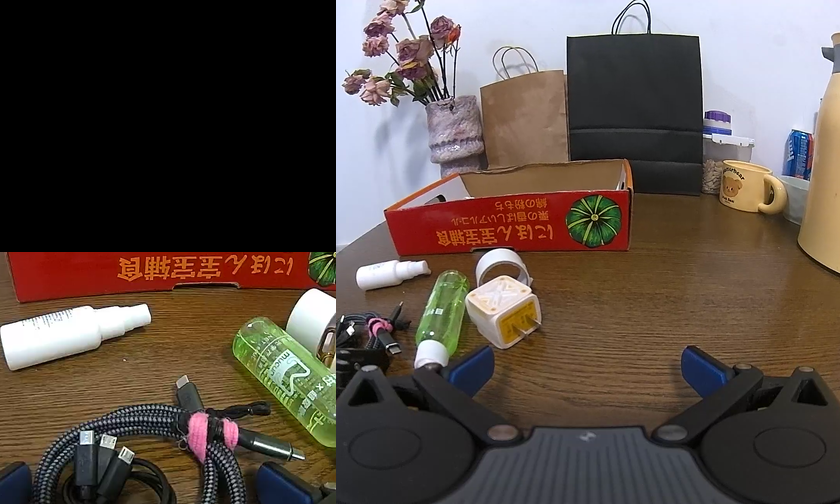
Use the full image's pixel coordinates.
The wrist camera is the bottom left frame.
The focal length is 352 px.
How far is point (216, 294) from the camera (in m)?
0.290
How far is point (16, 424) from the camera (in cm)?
18.1
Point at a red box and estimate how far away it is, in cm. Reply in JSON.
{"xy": [172, 255], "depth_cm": 26.7}
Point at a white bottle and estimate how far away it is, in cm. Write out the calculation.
Position in the image: (73, 335)
Edges: (70, 308), (81, 352)
Size in pixels = √((81 - 70)² + (352 - 308)²) = 45 px
Actual size ≈ 2.9 cm
Distance = focal length × actual size / size in pixels = 352 × 2.9 / 45 = 22.7 cm
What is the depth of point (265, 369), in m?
0.186
